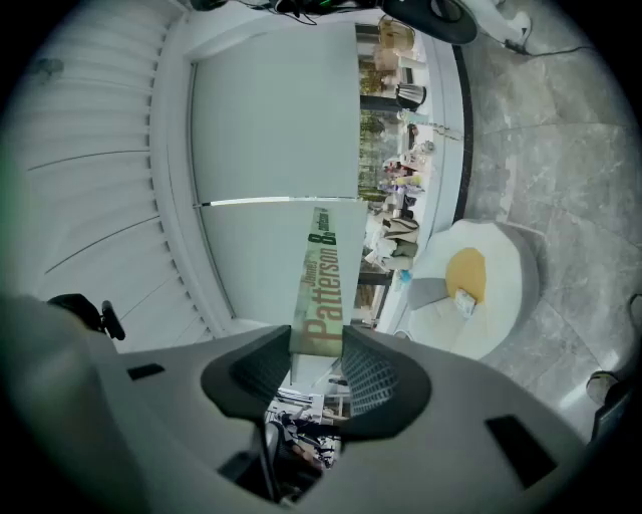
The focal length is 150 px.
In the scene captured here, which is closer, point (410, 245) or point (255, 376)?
point (255, 376)

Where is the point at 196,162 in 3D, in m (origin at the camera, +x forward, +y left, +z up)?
(0.754, 0.826, 0.606)

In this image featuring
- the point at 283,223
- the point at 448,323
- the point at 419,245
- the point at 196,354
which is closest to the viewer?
the point at 196,354

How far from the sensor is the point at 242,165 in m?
0.778

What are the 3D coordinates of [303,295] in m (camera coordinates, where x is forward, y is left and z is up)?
(0.120, 0.013, -0.035)

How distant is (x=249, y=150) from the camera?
735 mm

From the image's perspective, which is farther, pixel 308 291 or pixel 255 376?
pixel 308 291

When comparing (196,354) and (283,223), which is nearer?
(196,354)

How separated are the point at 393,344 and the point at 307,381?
9.9 centimetres

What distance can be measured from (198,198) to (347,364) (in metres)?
1.277

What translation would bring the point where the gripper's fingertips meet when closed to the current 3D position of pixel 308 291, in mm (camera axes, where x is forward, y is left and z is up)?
(16, 2, 21)

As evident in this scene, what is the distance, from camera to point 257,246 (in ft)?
3.472

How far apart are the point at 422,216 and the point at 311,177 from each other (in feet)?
2.050

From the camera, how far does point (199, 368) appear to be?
42mm

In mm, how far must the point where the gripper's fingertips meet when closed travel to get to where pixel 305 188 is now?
852

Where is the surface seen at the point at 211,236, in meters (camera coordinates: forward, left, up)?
(1.037, 0.850, 0.127)

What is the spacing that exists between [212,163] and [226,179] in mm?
150

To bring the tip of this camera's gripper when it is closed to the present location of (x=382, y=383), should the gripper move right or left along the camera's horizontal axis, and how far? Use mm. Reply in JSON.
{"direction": "right", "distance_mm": 39}

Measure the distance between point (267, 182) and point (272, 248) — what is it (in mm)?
455

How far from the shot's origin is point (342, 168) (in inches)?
30.38

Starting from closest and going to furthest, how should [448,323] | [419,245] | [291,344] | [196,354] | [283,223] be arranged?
[196,354]
[291,344]
[448,323]
[419,245]
[283,223]

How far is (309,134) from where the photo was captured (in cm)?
69.1

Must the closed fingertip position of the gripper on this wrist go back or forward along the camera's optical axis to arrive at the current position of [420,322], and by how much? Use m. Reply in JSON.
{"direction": "forward", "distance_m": 0.464}

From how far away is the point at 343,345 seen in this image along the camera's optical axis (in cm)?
9.7

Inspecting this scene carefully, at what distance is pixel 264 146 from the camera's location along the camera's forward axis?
72.5 centimetres

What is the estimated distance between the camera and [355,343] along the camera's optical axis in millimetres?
84

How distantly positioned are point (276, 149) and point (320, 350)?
942mm
